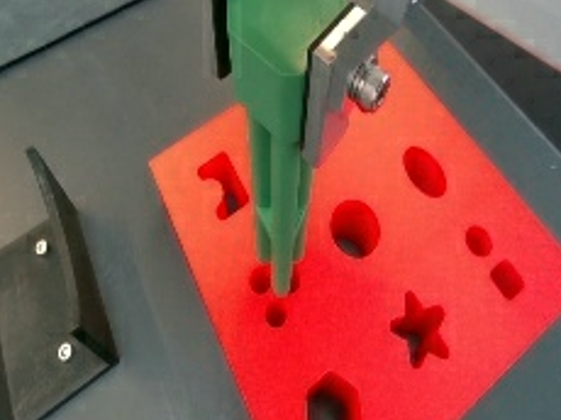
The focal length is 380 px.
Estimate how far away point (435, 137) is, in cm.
30.4
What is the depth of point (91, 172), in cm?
36.0
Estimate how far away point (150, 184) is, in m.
0.353
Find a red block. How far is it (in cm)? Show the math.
Pixel: (423, 279)
Edges: (218, 336), (526, 207)
Size in pixels = sqrt((526 - 218)^2 + (336 - 207)^2) = 334 px
True size ≈ 23.3 cm
Distance = focal length * true size / size in pixels = 380 * 23.3 / 334 = 26.5 cm
